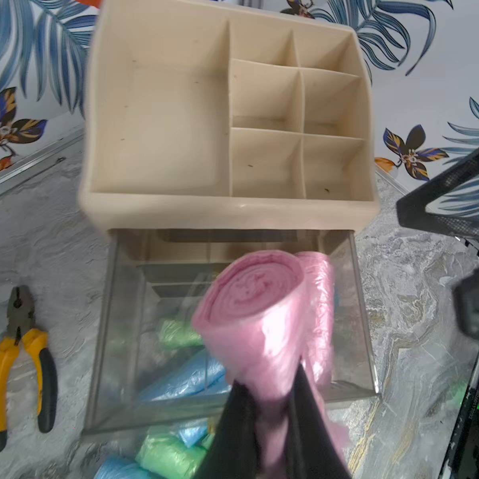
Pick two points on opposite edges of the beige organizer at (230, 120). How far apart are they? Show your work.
Actual size ≈ 20.2 cm
Edge pixels: (87, 115), (371, 115)
Size in pixels = 371 - 87 = 284 px
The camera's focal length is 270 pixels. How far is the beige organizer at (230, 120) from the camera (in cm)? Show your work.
Depth = focal length × actual size / size in pixels = 270 × 20.2 / 284 = 19.2 cm
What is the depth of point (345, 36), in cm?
23.0
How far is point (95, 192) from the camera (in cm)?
16.4
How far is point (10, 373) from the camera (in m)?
0.313
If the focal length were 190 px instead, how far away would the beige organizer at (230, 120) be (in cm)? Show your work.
Depth = focal length × actual size / size in pixels = 190 × 20.2 / 284 = 13.5 cm
